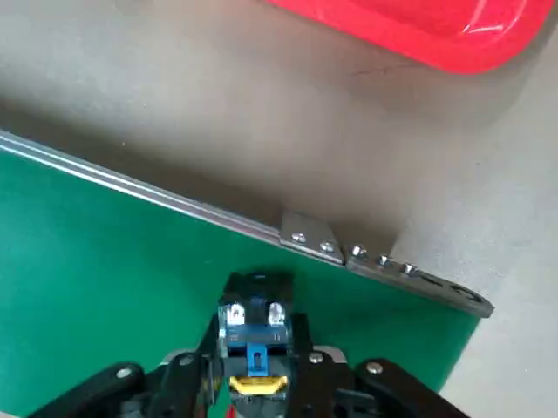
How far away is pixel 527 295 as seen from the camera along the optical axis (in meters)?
0.237

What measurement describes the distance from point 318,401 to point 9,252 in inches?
6.84

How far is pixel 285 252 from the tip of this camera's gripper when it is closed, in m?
0.037

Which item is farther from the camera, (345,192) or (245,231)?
(345,192)

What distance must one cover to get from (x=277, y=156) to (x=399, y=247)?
0.105 m

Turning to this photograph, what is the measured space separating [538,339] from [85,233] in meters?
0.306

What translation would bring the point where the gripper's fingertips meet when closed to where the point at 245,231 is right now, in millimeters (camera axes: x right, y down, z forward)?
(-8, -45, 8)

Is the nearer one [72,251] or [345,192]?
[72,251]

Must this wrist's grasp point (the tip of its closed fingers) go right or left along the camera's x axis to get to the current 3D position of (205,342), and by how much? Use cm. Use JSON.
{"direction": "left", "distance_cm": 1.9}

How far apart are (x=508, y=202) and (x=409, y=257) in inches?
2.89

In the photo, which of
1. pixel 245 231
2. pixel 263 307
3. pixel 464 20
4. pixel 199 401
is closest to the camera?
pixel 199 401

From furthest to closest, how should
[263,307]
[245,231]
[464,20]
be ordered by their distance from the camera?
[464,20] → [245,231] → [263,307]

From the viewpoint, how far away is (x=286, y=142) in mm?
219

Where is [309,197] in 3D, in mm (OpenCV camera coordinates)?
(20, -9, 226)

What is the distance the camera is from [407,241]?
0.231 metres

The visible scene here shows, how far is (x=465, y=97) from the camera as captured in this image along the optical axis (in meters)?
0.207

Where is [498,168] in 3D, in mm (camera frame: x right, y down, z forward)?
(141, -27, 217)

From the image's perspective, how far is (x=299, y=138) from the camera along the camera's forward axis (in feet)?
0.714

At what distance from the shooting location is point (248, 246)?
16.4 cm

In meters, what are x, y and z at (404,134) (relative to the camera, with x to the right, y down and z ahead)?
(0.079, -0.049, 0.214)

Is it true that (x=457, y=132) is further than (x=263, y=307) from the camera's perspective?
Yes

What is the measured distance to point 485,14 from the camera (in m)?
0.186

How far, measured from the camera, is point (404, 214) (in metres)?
0.227

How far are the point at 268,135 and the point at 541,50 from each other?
17.1cm

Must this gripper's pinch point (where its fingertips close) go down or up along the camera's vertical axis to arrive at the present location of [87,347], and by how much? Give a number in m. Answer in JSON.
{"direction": "down", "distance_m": 0.020}

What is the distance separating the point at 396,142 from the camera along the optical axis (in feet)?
0.707

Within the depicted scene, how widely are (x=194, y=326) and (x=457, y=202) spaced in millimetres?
181
